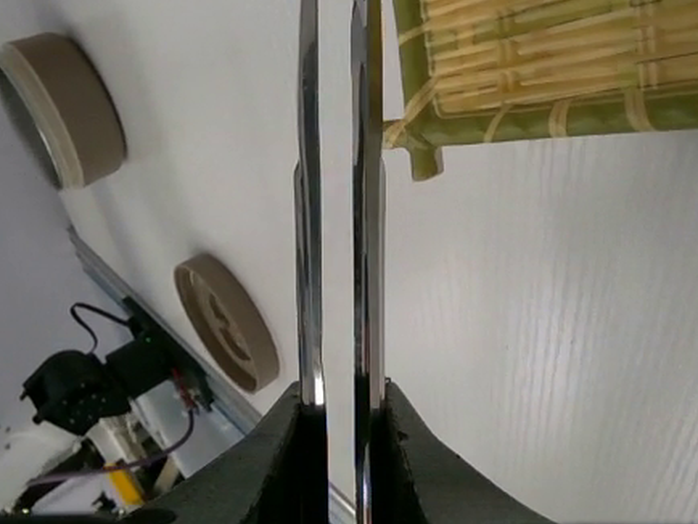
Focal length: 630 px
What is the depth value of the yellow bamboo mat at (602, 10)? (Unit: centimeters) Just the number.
14.4
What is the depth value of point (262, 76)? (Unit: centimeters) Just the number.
29.0
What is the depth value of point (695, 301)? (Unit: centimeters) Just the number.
16.6
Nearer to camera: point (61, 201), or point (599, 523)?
point (599, 523)
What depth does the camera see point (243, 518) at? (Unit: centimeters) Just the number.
6.8
